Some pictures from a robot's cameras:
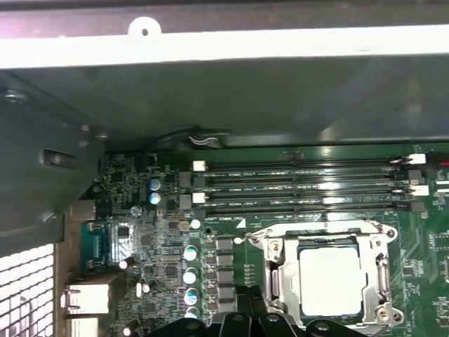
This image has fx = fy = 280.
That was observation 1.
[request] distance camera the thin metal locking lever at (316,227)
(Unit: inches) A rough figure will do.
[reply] 7
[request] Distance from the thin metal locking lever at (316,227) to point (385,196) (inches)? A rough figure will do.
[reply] 2
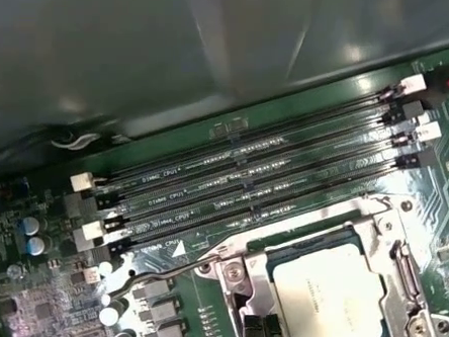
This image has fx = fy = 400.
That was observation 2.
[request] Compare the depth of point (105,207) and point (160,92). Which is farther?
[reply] point (105,207)
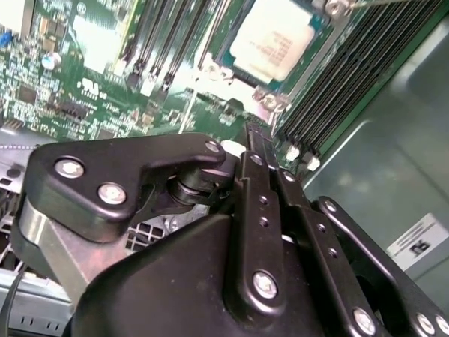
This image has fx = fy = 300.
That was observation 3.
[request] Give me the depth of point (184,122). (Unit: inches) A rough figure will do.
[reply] 9
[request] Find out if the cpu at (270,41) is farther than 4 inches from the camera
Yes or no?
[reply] Yes.
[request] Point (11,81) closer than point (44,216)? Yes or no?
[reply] No.
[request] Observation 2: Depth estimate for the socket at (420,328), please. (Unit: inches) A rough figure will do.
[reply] 7
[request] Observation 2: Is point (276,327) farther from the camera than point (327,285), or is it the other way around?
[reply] point (327,285)
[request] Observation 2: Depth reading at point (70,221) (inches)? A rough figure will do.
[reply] 7
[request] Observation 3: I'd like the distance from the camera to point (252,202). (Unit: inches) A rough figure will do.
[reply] 4
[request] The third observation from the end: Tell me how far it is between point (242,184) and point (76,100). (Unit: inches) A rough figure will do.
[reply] 5
